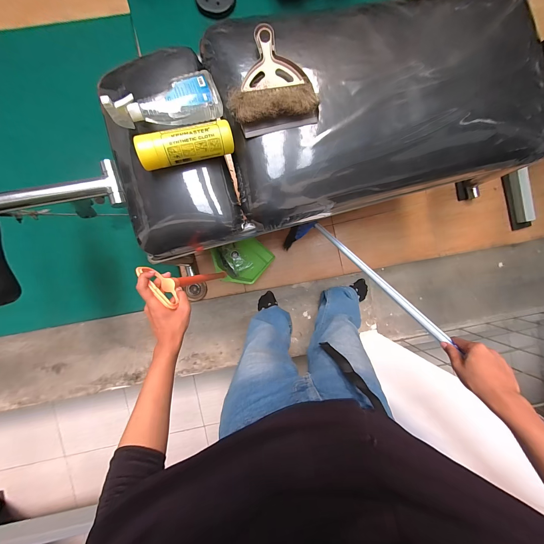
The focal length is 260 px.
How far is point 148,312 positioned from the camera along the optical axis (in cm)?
43.3

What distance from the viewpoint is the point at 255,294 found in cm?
117.9

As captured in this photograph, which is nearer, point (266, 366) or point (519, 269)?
point (266, 366)

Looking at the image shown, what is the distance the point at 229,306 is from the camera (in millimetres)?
1168

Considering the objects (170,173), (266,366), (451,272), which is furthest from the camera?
(451,272)

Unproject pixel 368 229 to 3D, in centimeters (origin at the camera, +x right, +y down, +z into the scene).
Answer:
(47.0, -20.8, 123.9)

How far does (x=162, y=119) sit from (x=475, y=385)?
0.749 meters

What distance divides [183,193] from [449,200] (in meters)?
1.258

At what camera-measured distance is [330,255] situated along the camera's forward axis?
49.81 inches

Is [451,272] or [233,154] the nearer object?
[233,154]

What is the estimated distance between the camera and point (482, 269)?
4.102 feet

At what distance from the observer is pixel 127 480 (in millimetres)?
294

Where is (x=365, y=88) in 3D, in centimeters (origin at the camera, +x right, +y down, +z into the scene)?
(20.4, -40.1, 55.8)

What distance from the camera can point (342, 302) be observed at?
1.053 m

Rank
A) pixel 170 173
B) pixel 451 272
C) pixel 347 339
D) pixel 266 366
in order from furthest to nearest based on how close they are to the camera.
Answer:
pixel 451 272
pixel 347 339
pixel 170 173
pixel 266 366

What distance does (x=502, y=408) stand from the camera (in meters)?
0.347

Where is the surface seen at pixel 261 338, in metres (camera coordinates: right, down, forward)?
(-0.031, 0.188, 0.727)

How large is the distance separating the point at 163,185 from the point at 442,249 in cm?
129.6

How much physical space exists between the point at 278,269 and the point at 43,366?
1.176 meters

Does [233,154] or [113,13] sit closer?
[233,154]

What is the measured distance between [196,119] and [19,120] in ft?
3.721

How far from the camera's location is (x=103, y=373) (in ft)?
3.788

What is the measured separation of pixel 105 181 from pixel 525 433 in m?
0.969
